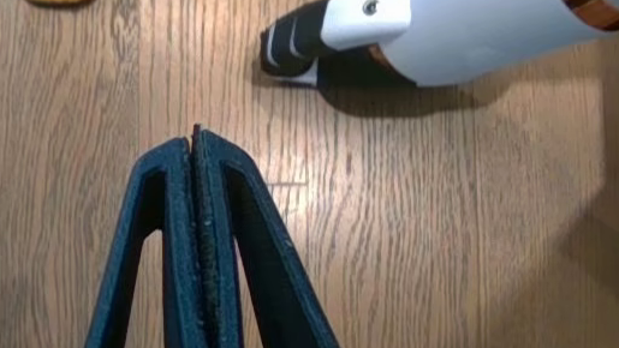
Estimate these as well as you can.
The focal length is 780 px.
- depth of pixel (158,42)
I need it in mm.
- Maybe 585 millimeters.
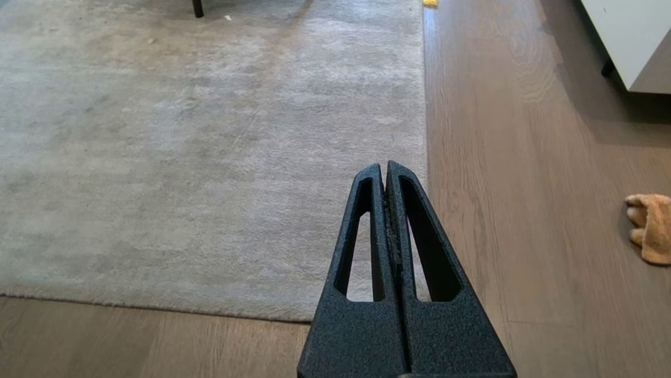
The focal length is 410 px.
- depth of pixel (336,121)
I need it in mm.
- Maybe 1058 millimeters.
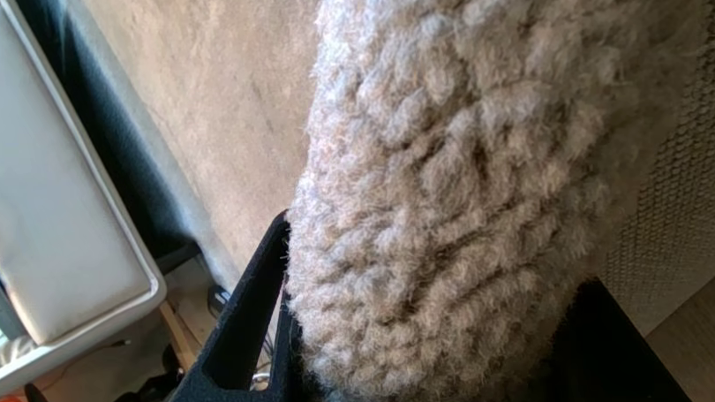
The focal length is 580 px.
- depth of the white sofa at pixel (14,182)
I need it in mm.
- Maybe 1291 millimeters.
